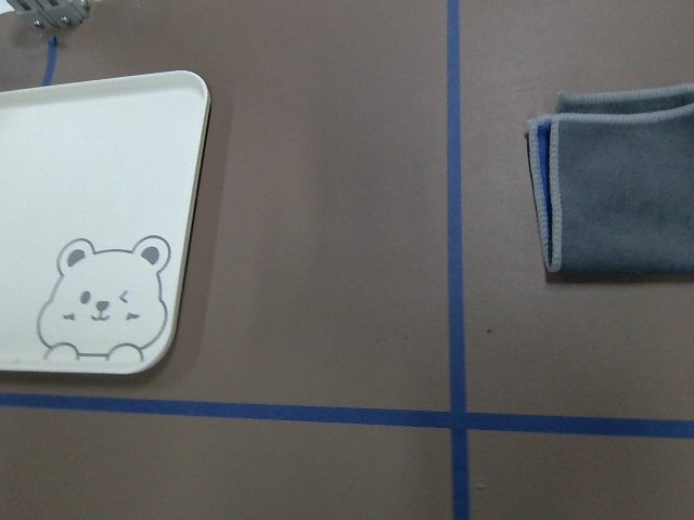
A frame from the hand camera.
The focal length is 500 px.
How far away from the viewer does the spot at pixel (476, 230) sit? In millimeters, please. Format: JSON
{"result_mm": 354}
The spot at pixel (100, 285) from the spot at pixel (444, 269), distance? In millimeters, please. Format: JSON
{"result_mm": 274}
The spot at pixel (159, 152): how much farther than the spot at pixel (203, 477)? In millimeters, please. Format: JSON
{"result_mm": 99}
